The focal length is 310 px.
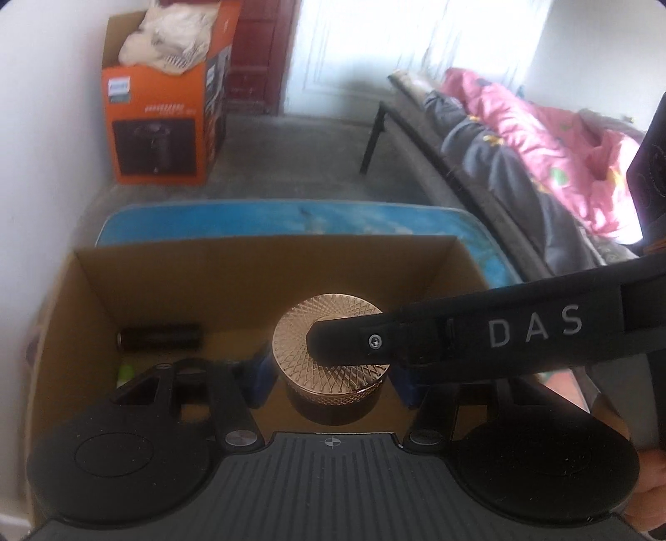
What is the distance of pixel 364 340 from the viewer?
9.2 centimetres

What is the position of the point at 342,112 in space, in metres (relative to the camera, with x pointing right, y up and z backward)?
(0.051, 1.026, -1.788)

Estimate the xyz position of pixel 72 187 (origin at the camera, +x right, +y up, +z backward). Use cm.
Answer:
(-92.0, 30.5, -77.7)

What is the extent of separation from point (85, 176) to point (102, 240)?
914 millimetres

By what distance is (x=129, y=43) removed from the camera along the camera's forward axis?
0.671 metres

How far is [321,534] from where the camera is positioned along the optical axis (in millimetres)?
37

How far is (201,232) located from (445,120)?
0.688m

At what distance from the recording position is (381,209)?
449 millimetres

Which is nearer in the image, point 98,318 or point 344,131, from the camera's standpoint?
point 98,318

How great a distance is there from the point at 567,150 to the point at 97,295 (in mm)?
992

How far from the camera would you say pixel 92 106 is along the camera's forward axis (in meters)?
0.786

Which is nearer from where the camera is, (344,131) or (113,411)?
(113,411)

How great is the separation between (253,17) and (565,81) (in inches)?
81.05

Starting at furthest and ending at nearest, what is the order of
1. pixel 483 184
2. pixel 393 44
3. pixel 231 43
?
pixel 393 44 → pixel 231 43 → pixel 483 184

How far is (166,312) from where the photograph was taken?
0.761 ft

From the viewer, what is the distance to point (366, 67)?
1.568 metres

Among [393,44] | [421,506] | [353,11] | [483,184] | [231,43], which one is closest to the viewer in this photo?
[421,506]

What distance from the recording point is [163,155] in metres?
1.008

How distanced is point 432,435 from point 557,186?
2.449 ft

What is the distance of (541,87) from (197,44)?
2.255m

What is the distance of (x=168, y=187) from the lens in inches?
43.38

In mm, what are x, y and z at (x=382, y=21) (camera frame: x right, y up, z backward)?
(275, 1447, -1340)

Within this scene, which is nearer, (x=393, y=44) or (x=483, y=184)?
(x=483, y=184)
